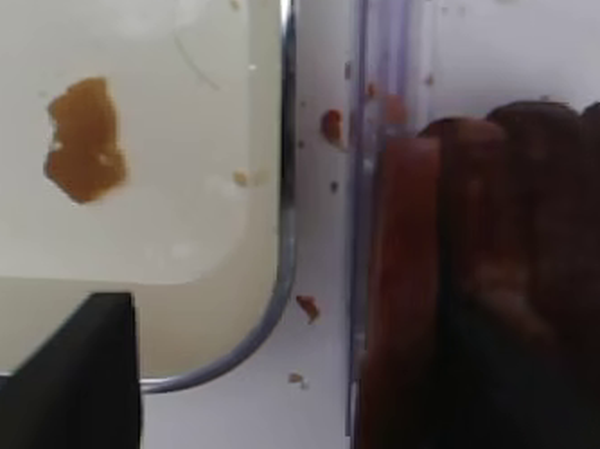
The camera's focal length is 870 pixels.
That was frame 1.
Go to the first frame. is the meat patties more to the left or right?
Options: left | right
right
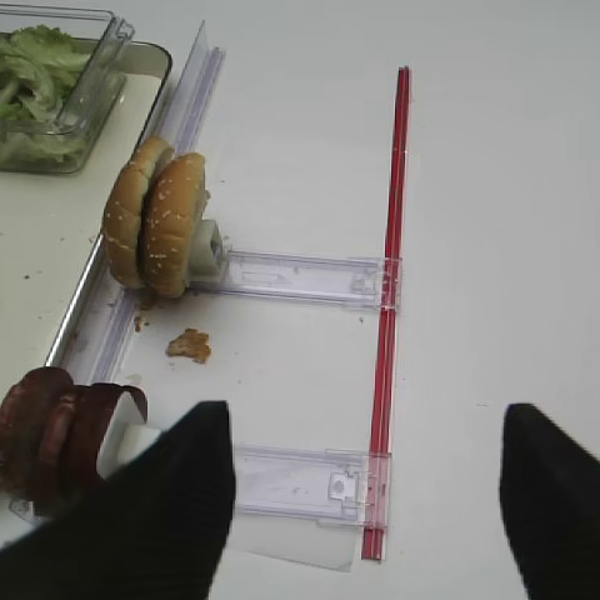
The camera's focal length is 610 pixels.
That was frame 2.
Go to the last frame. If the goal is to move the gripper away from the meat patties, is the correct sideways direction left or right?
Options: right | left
right
